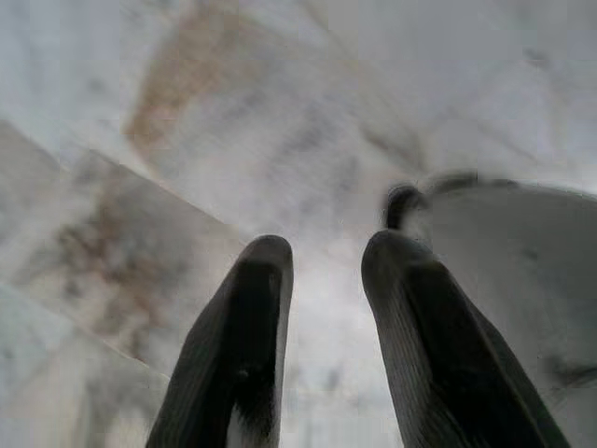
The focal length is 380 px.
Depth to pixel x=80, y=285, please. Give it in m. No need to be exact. 0.70
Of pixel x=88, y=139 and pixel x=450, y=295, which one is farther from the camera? pixel x=88, y=139
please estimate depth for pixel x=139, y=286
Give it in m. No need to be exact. 0.68
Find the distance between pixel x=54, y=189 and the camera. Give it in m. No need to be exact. 0.68
